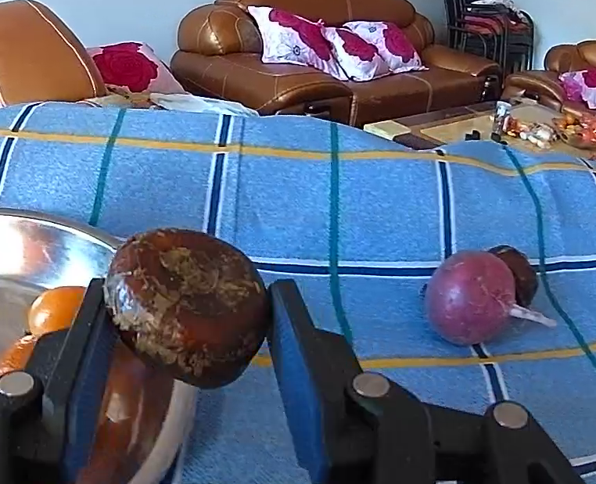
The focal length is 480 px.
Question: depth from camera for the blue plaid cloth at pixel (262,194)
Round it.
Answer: 0.31 m

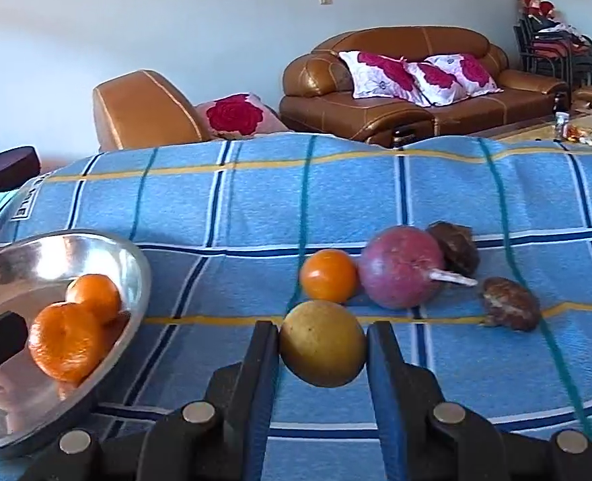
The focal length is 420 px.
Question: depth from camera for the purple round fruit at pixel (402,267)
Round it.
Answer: 0.23 m

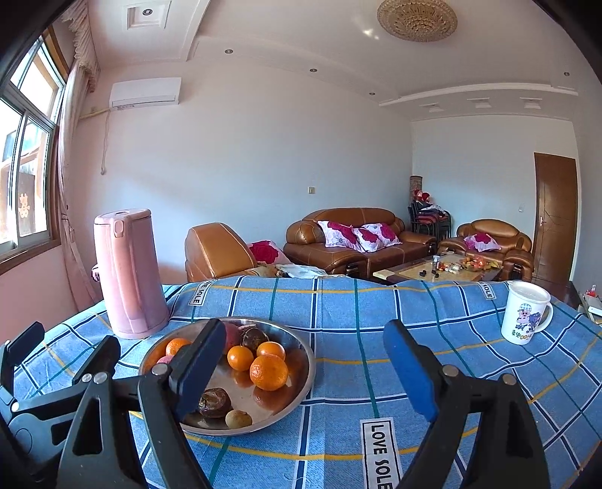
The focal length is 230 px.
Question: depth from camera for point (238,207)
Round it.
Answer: 2.50 m

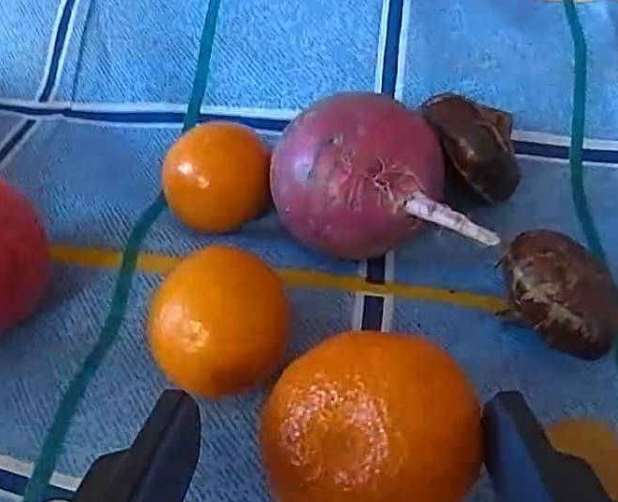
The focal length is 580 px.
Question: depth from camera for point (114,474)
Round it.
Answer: 0.08 m

